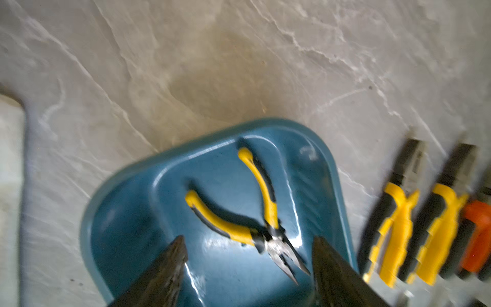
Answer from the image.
The pliers @ column 271, row 241 sit 102 millimetres from the gripper's fingertips.
In the wrist camera view, aligning the jaws with the yellow handle @ column 246, row 157 takes a move of 0 millimetres left and 9 millimetres up.
The forward distance from the fingertips along the gripper's pointing direction to the yellow handle @ column 246, row 157 is 77 millimetres.
